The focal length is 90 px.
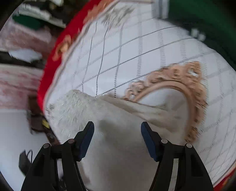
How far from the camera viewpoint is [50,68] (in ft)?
1.39

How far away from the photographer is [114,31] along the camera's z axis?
243 millimetres

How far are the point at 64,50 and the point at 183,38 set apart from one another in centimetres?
51.6

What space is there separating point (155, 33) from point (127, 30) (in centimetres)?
9.2

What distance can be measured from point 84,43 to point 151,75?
1.018 ft

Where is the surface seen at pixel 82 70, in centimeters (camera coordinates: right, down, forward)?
(-12.4, -10.6, 29.5)

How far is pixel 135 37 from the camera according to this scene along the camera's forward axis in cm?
20.9

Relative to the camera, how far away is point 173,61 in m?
0.17

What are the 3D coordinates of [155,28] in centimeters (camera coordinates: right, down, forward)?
(10.7, -20.5, 18.2)

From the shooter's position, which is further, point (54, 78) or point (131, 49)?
point (54, 78)

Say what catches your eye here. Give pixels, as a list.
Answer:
- tan lace-trimmed neckline [184, 88]

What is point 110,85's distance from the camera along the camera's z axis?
235 mm

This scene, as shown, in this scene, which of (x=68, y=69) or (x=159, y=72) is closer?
(x=159, y=72)

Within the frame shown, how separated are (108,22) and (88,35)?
0.346 ft

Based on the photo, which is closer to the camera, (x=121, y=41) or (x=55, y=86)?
(x=121, y=41)

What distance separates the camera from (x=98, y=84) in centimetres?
25.7

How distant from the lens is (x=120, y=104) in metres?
0.20

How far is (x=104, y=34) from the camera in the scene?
262 mm
